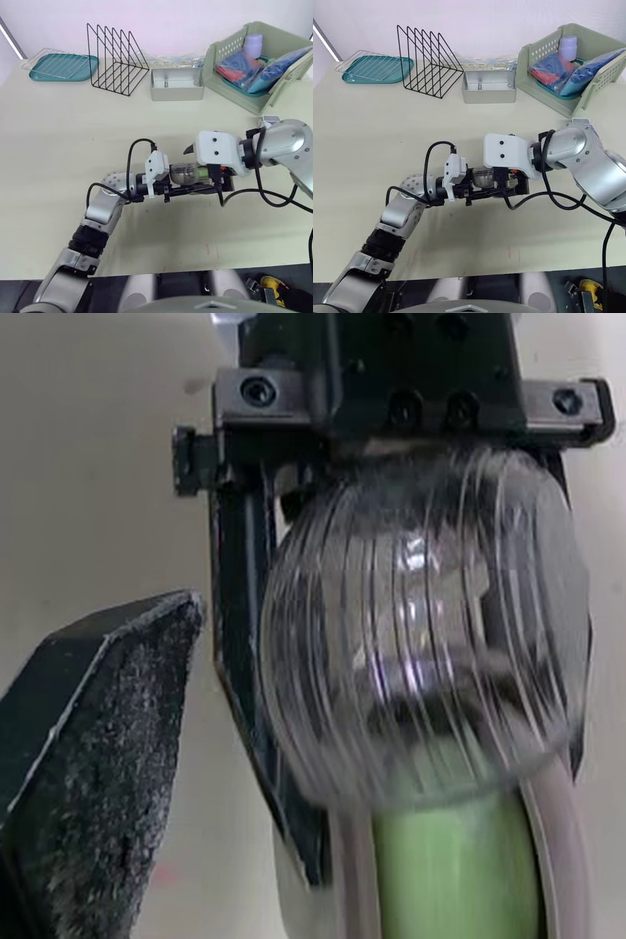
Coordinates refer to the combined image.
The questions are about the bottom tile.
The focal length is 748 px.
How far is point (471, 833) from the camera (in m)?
0.10
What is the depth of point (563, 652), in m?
0.10
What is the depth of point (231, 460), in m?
0.12
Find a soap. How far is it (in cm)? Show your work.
Position in the image: (453, 901)
Endpoints: (383, 918), (538, 907)
Span in pixels = √((538 - 383)² + (918 - 907)²) = 155 px
True span ≈ 2.1 cm
Distance from the camera = focal length · true span / span in pixels = 748 · 2.1 / 155 = 10.1 cm
